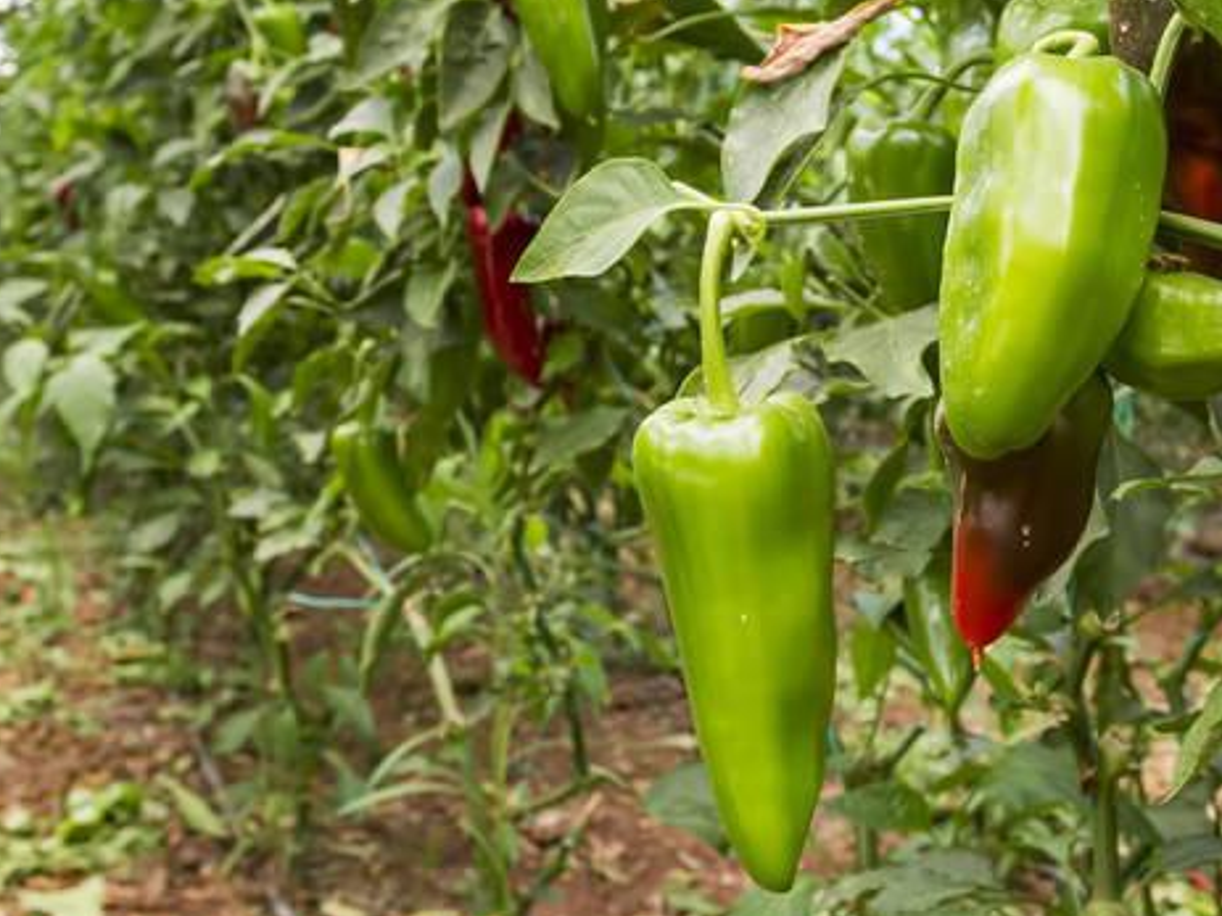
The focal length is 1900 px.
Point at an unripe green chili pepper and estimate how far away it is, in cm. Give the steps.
Position in the image: (748, 592)
Endpoints: (713, 220), (779, 888)
Size in pixels = sqrt((779 - 713)**2 + (888 - 220)**2) = 671 px
Physical size ~ 17.3 cm
Depth = focal length * physical size / size in pixels = 1900 * 17.3 / 671 = 49.0 cm
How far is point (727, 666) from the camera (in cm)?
49.6
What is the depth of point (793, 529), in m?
0.482
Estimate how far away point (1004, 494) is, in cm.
45.6
